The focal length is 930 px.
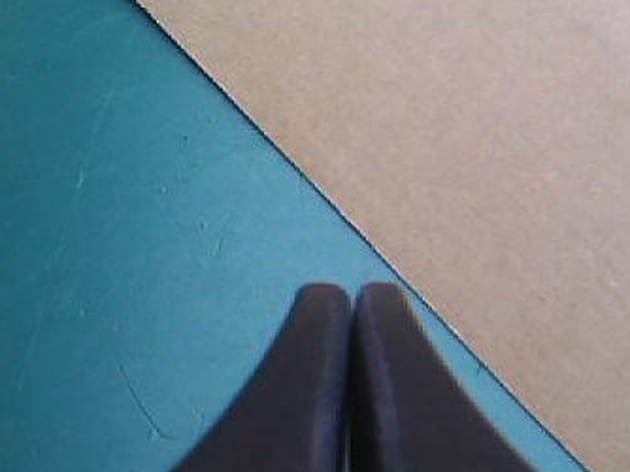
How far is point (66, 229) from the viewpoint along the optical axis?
23.5 cm

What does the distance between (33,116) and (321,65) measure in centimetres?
7.7

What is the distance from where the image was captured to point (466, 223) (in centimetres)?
23.1

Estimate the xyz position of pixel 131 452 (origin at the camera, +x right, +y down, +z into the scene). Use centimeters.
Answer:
(-4.1, 4.8, 22.1)

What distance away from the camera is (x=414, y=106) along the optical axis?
0.24 metres

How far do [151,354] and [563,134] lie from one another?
0.12 m

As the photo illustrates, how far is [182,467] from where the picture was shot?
0.266ft

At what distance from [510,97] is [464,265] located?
4.7 centimetres

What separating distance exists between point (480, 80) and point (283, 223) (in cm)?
6.4

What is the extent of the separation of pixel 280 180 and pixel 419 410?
0.15 metres

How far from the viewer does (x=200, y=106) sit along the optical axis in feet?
0.80

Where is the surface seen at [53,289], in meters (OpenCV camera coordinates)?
(-0.063, 0.012, 0.231)

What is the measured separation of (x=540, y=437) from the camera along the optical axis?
218 millimetres

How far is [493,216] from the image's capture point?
232mm

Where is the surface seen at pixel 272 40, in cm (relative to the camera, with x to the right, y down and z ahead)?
(-1.2, -5.2, 24.7)

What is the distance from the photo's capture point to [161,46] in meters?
0.25

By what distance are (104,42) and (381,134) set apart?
7.9 centimetres

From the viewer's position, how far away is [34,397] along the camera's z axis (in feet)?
0.74
